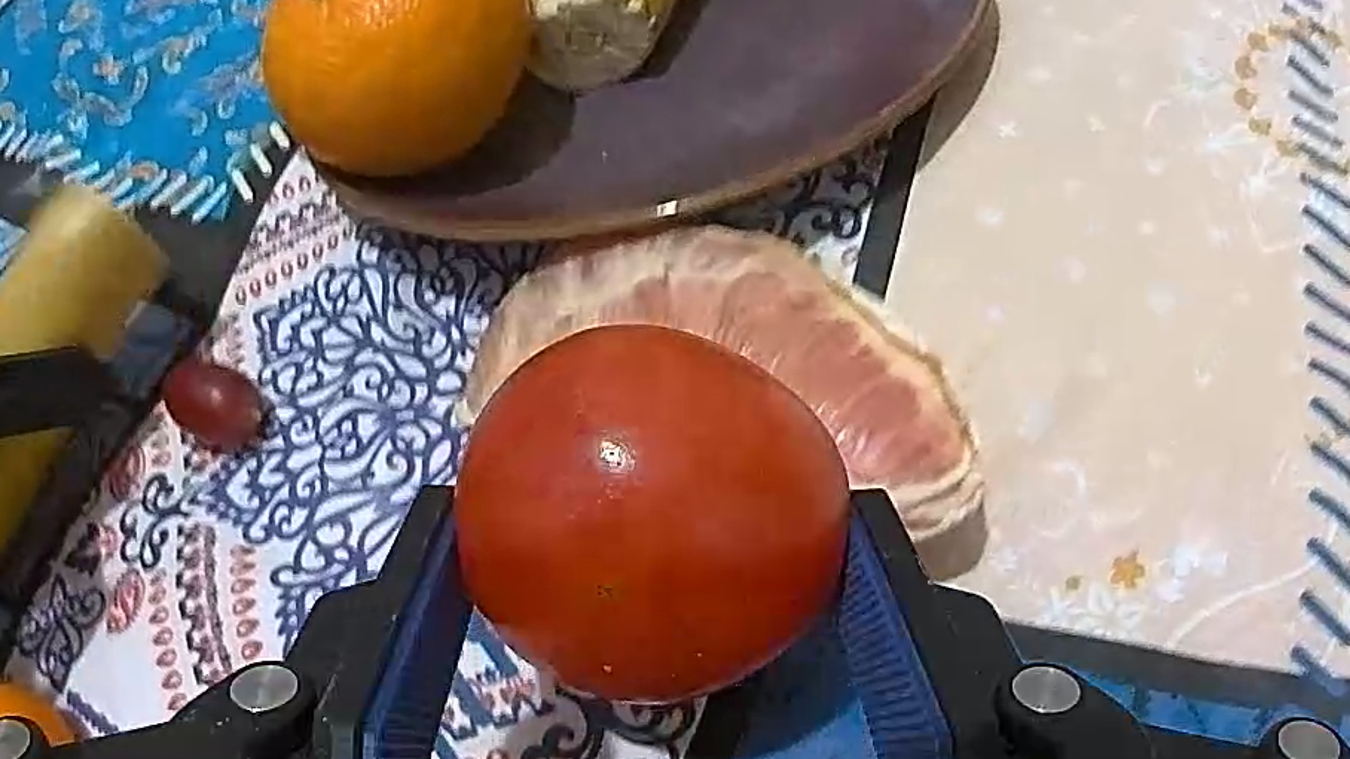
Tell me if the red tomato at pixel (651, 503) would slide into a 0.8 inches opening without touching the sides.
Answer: nope
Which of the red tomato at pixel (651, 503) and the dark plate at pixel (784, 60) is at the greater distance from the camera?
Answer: Farther: the dark plate
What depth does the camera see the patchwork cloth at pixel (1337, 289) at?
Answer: It's 0.158 meters away.
